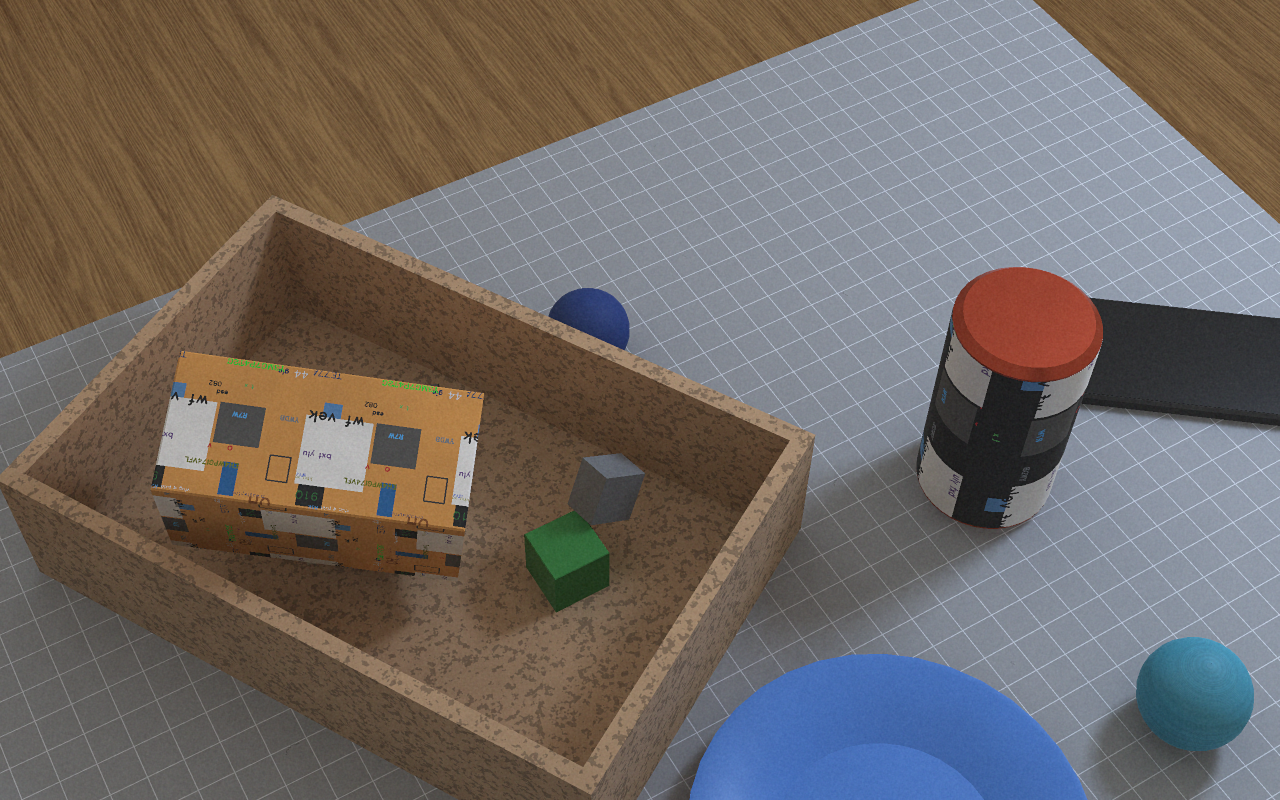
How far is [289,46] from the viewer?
2020 mm

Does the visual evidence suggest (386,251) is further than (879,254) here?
No

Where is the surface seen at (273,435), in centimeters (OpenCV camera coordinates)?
(-15.2, 1.5, 72.2)

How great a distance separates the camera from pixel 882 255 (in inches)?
37.40

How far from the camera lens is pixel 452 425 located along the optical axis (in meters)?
0.734

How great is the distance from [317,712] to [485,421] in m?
0.179

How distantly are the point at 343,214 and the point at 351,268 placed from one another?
1018mm

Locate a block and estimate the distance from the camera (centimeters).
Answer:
(606, 488), 78.9 centimeters

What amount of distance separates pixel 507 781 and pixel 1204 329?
0.447m

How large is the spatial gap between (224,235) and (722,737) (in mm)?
1224

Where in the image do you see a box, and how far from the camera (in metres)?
(317, 466), 0.719 metres

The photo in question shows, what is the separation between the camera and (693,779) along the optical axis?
2.485 ft

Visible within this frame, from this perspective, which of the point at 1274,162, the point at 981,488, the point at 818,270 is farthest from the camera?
the point at 1274,162

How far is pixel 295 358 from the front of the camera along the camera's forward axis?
2.937ft

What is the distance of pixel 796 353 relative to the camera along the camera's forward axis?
0.906 meters

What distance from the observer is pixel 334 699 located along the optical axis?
74.0 centimetres

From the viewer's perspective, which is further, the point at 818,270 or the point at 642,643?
the point at 818,270

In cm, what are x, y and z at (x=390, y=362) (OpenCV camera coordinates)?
(-12.8, -1.9, 89.5)

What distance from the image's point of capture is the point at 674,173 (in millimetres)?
986
